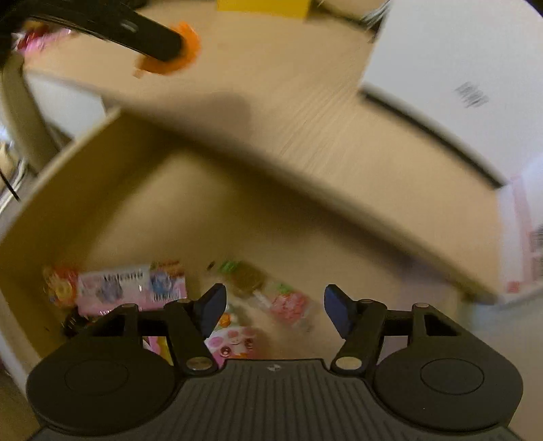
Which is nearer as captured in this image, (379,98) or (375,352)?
(375,352)

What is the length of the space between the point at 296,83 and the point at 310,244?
0.18m

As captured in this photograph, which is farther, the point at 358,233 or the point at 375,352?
the point at 358,233

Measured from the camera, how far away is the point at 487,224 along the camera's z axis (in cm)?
18.4

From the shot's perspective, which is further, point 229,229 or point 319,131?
point 229,229

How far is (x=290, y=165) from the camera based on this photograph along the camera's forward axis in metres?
0.18

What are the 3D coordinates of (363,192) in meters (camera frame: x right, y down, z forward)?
(0.066, -0.024, 0.179)

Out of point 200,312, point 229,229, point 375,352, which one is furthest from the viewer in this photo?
point 229,229

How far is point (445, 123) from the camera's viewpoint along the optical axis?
0.681ft

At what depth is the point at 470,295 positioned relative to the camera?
180 millimetres

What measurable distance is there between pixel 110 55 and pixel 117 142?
203 millimetres

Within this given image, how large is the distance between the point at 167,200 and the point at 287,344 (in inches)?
8.69

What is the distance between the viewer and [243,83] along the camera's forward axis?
23.5 centimetres

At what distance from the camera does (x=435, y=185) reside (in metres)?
0.20

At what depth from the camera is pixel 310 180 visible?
179mm

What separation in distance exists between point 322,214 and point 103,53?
45.7cm

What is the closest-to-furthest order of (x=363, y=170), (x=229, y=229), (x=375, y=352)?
(x=375, y=352)
(x=363, y=170)
(x=229, y=229)

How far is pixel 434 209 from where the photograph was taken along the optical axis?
0.593 ft

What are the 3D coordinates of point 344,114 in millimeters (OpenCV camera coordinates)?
(69, -108, 224)

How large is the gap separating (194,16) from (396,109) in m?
0.49

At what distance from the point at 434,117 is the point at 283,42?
264 mm

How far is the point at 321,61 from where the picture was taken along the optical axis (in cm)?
30.1

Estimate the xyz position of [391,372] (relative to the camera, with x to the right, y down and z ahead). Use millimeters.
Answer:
(29, 37, 50)
